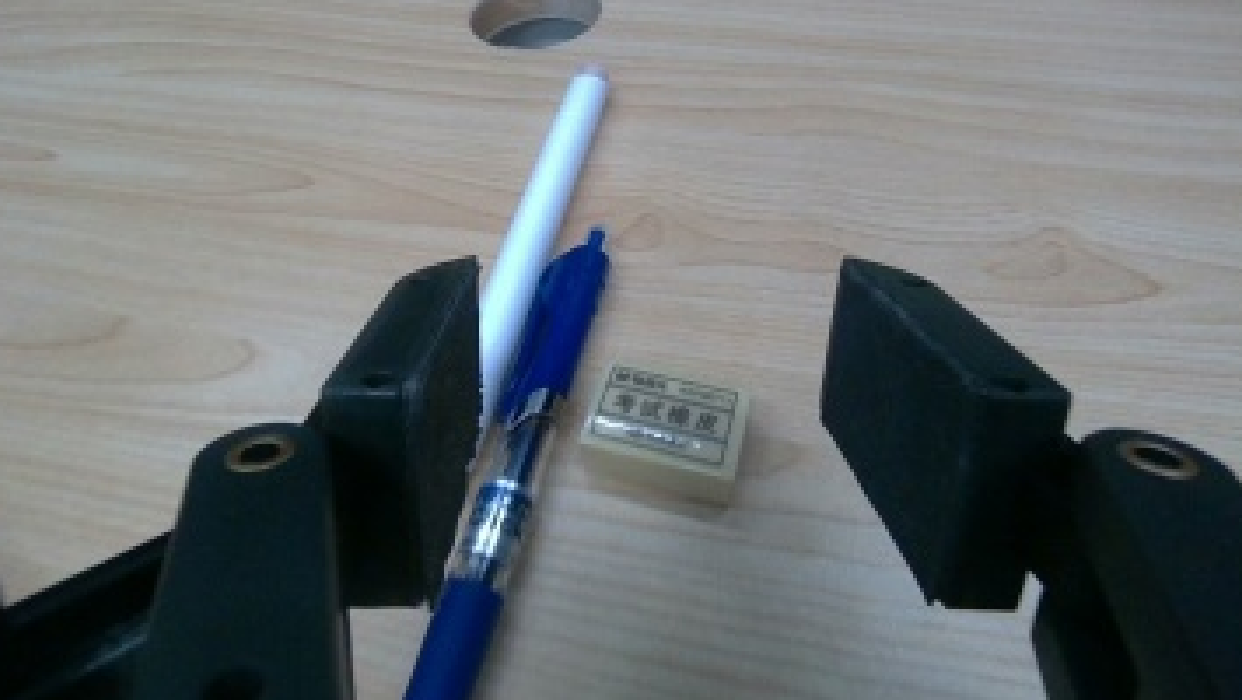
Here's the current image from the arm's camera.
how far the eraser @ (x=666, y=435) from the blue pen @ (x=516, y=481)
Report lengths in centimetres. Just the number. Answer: 3.2
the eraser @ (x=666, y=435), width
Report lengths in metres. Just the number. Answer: 0.020
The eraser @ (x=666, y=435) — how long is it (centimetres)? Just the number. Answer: 3.1
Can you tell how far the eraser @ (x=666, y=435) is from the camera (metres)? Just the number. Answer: 0.154
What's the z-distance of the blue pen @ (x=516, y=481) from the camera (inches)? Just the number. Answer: 6.0
